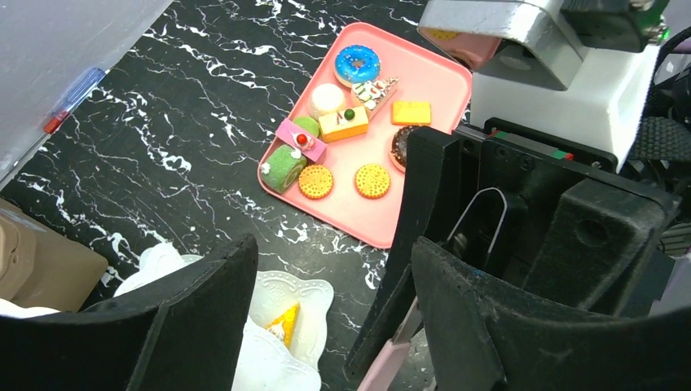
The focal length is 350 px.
Gripper yanks the green roll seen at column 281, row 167 sideways, camera view: which way does it go, left or right?
right
Spin the picture a full turn in its own plane. Which side of the green roll is the orange square biscuit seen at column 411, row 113 on then, left or right?
right
